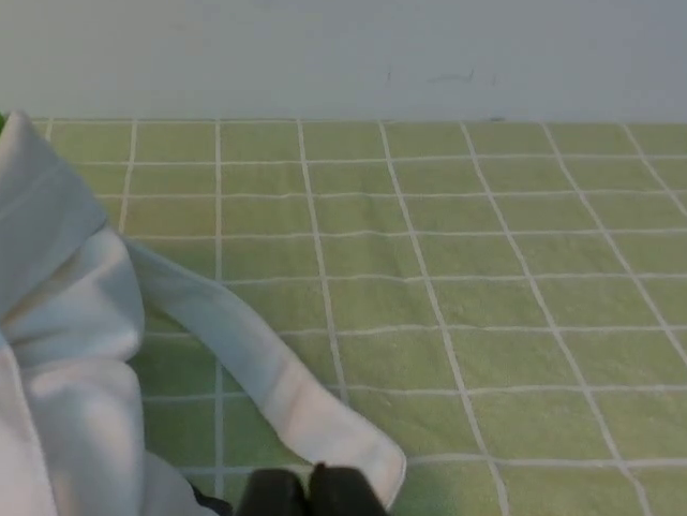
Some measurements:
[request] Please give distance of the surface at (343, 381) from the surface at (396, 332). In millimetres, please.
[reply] 42 millimetres
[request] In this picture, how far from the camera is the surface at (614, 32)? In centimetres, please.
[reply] 56.2 centimetres
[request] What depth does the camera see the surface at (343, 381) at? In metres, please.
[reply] 0.385 metres
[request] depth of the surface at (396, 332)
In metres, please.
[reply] 0.415 metres
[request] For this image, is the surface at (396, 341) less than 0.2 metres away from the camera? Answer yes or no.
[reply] no
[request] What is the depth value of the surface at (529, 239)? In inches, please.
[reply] 19.2 inches
